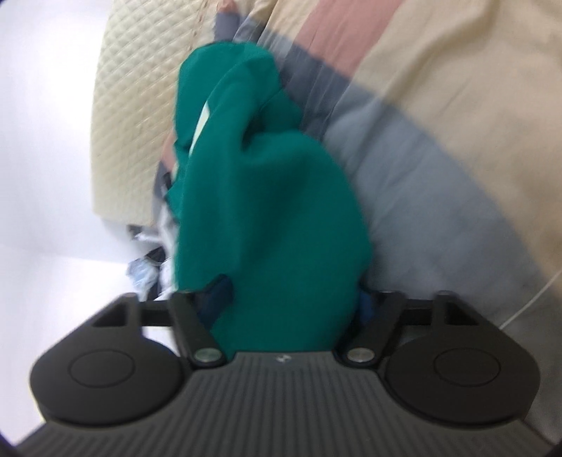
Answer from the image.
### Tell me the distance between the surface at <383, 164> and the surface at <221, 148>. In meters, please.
roughly 0.095m

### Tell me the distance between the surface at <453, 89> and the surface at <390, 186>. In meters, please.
roughly 0.062m

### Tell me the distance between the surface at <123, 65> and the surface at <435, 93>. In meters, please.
roughly 1.015m

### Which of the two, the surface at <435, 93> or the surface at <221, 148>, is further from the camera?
The surface at <221, 148> is further.

